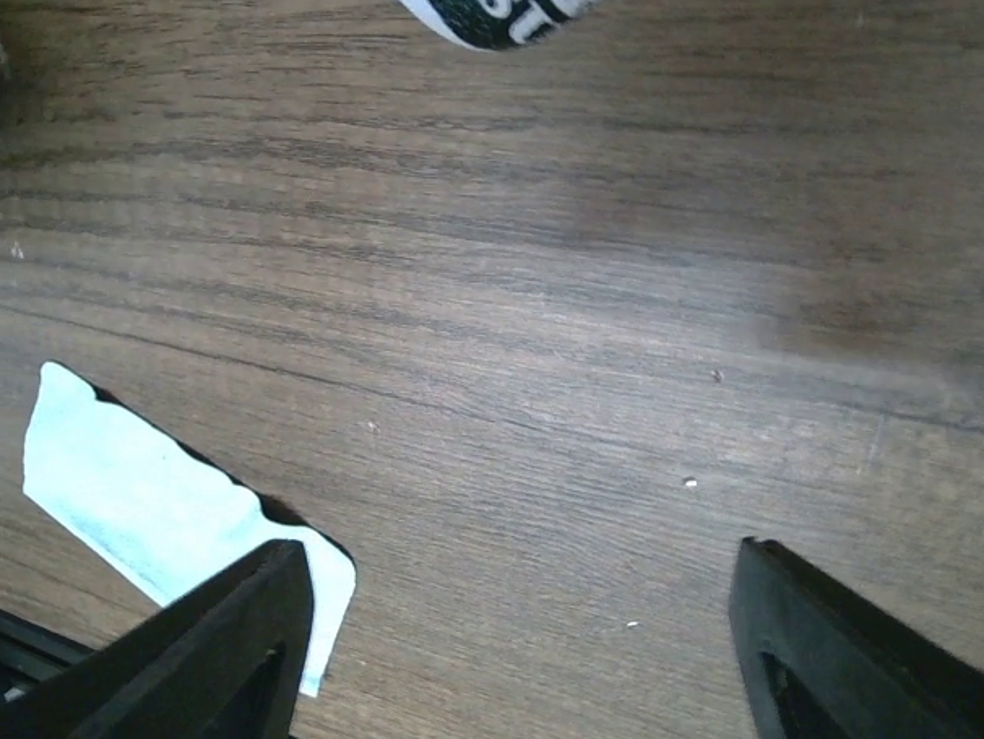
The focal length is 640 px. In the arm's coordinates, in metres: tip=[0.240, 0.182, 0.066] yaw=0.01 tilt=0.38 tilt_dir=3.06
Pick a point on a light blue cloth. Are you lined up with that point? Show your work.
Light blue cloth: pixel (163, 515)
Going straight down, the gripper lands at: (613, 410)
Error right in the picture ≈ -0.161 m
Error up in the picture ≈ -0.074 m
Picture right, in the arm's axes = (cos(yaw), sin(yaw)) = (cos(0.01), sin(0.01)) = (1.000, 0.010)
Picture up, in the arm's axes = (-sin(yaw), cos(yaw)) = (-0.010, 1.000)
Move = error right × picture right + error up × picture up = -0.161 × (1.000, 0.010) + (-0.074) × (-0.010, 1.000) = (-0.160, -0.076) m
Goal = tip + move = (0.240, 0.182) + (-0.160, -0.076) = (0.080, 0.106) m
Distance to move = √((-0.160)² + (-0.076)²) = 0.177 m
Lined up (within 0.02 m)? 0.177 ≥ 0.02, so no
